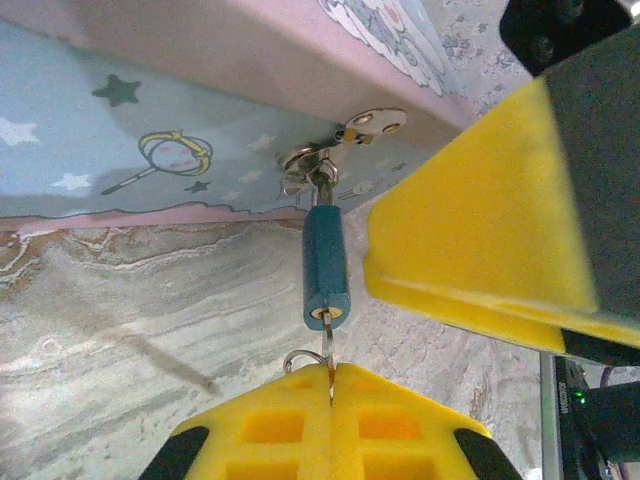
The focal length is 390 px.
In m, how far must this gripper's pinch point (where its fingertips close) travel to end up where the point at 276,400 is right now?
0.023

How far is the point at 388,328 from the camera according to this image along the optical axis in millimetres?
189

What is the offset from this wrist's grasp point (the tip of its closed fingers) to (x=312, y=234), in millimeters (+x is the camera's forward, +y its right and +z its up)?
(3, -4, 37)

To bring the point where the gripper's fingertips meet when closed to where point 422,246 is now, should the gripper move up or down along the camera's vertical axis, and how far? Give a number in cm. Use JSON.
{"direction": "up", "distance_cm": 3.4}

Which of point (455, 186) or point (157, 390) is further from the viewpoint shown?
point (157, 390)

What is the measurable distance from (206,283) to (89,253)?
3.3cm

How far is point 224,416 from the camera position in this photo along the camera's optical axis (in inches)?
2.66

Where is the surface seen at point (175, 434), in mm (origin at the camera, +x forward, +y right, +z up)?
(63, -24, -31)

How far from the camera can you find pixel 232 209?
0.124 metres

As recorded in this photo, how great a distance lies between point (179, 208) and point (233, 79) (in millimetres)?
56

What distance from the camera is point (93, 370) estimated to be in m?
0.087

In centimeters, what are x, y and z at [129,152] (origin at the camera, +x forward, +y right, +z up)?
(7.4, -3.7, 1.7)

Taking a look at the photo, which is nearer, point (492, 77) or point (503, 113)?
point (503, 113)

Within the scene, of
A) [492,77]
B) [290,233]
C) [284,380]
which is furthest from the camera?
[492,77]

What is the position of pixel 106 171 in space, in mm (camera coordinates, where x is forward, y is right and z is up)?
(77, -43, 14)

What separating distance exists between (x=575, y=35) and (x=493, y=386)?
214 millimetres

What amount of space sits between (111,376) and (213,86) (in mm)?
69

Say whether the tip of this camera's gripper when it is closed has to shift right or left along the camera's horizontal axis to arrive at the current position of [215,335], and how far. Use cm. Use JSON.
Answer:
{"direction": "left", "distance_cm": 3.3}

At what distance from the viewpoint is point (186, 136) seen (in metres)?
0.075

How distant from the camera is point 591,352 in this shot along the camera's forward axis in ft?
0.368

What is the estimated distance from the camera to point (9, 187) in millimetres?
72

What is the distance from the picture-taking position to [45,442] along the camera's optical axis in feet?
0.248

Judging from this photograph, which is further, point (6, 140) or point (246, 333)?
point (246, 333)

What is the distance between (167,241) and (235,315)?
30 mm

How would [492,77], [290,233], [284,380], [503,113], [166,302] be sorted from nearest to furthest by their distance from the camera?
[503,113], [284,380], [166,302], [290,233], [492,77]

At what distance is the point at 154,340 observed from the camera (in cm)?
10.0
